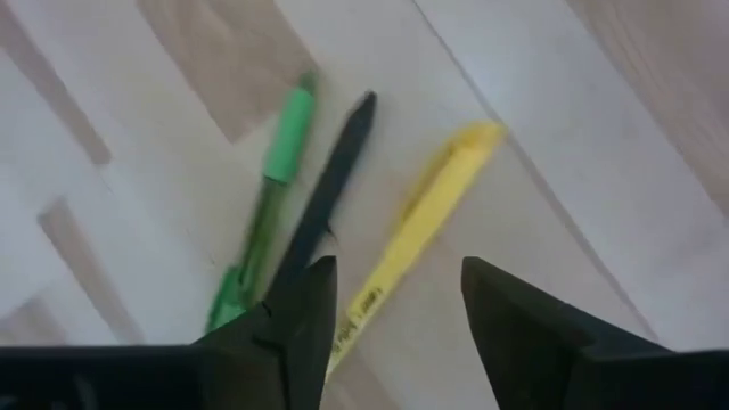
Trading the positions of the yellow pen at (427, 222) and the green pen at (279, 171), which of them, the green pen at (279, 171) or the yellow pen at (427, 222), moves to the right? the green pen
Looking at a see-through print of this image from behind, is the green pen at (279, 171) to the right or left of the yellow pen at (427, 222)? right
